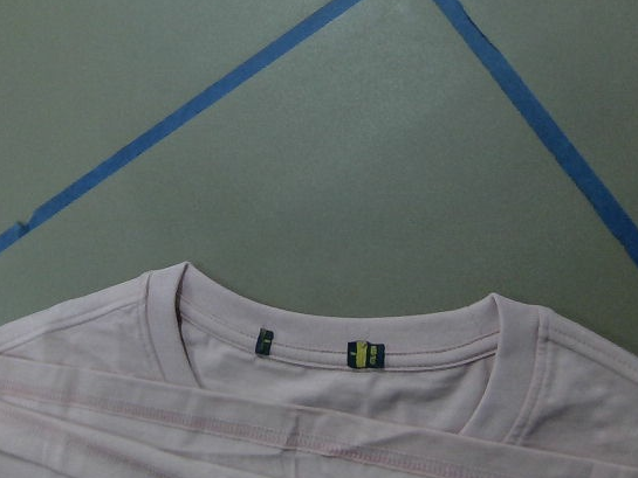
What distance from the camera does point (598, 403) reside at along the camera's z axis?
23.0cm

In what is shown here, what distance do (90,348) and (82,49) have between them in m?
0.18

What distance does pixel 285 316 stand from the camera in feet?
0.88

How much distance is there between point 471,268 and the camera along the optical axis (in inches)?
9.93

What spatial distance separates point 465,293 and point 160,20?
23.3cm

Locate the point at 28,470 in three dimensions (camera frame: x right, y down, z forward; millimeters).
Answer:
(-154, 123, 285)

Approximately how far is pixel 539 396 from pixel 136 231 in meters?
0.22

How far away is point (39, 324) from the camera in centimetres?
30.1

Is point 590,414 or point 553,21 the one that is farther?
point 553,21

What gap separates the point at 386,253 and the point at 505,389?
81mm

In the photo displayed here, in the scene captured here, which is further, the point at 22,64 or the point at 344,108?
the point at 22,64

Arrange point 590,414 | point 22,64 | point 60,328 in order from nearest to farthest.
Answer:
point 590,414
point 60,328
point 22,64

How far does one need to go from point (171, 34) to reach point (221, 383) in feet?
0.66

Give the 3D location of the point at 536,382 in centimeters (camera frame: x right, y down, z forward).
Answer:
(9.5, 6.3, 23.7)

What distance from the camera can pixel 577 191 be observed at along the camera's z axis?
0.25 m

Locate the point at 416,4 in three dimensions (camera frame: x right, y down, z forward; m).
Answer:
(0.050, -0.122, 0.281)

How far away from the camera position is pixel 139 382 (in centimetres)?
28.0

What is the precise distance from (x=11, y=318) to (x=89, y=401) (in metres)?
0.07

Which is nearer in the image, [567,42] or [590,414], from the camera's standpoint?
[590,414]

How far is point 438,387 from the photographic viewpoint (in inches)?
9.69

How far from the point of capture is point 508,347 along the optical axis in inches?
9.49

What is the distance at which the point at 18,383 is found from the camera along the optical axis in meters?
0.30

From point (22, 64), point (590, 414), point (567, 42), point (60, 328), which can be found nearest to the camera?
point (590, 414)
